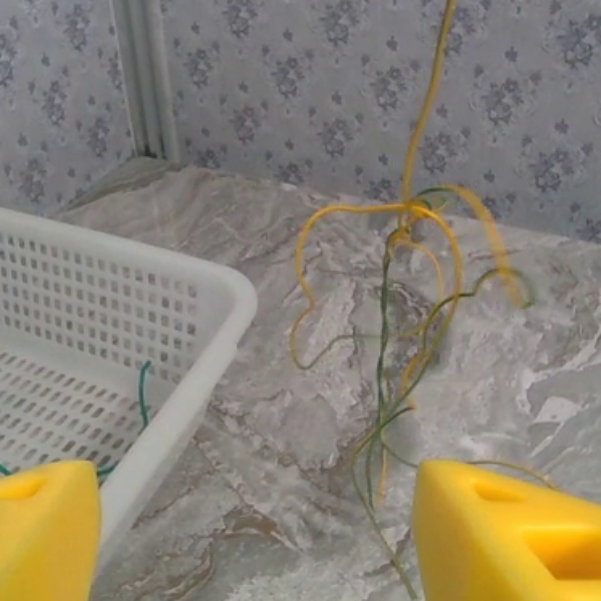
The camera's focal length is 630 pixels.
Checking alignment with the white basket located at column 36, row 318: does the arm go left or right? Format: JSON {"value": "left"}
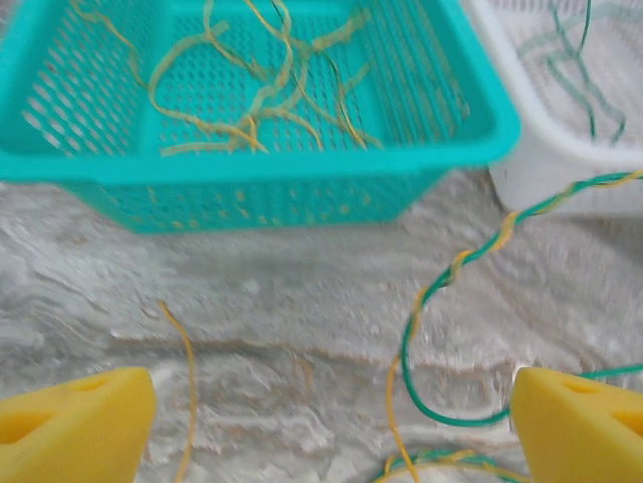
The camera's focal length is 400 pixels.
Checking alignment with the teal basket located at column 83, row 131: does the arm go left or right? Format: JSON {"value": "left"}
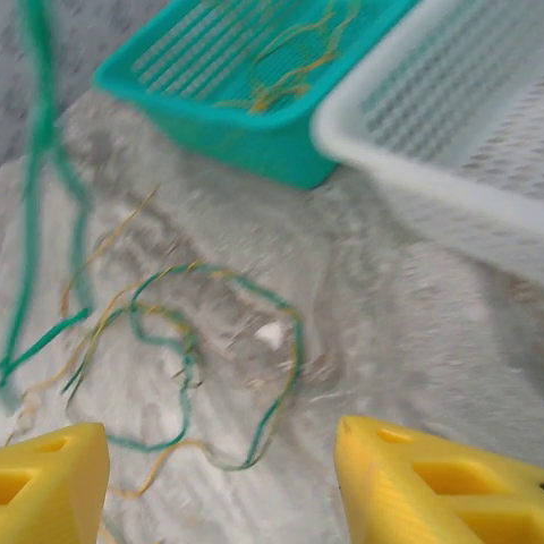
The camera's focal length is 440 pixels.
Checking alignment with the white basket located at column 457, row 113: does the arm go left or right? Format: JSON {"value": "right"}
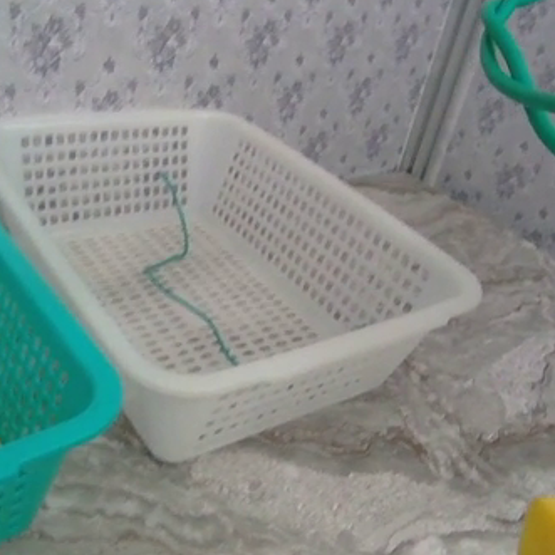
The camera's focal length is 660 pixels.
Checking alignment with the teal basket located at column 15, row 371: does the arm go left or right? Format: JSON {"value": "left"}
